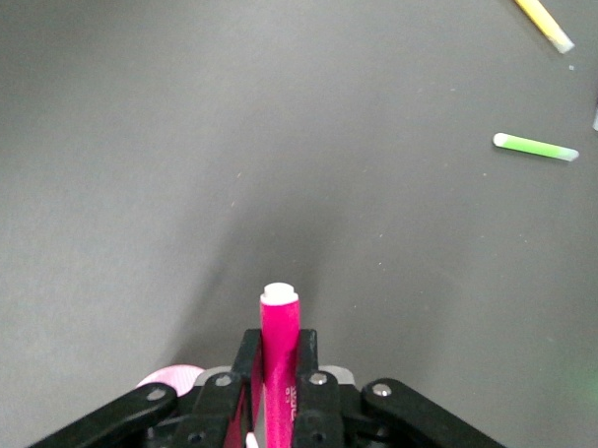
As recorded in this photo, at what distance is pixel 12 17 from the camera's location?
11.35 inches

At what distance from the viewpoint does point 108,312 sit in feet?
0.958

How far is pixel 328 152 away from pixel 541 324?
1.067 feet

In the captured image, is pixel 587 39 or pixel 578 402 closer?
pixel 578 402

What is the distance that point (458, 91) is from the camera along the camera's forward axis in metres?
0.430

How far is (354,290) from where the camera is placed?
36.4 cm

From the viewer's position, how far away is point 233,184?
0.334 meters

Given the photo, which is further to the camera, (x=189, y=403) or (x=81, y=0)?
(x=81, y=0)

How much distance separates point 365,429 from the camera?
10.7cm

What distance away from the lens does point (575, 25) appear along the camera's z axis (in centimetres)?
50.4

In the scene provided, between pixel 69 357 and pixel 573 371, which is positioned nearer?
pixel 69 357

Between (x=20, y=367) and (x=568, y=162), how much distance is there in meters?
0.609

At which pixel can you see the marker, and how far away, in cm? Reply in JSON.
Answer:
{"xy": [280, 339], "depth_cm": 14.7}

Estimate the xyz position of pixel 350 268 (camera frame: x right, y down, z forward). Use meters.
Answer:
(0.049, 0.042, 0.364)

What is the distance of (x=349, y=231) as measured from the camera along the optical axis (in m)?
0.368

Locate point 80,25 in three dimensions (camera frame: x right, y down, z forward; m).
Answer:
(-0.173, -0.158, 0.303)

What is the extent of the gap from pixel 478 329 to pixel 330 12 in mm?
367

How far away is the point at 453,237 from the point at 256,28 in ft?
0.954
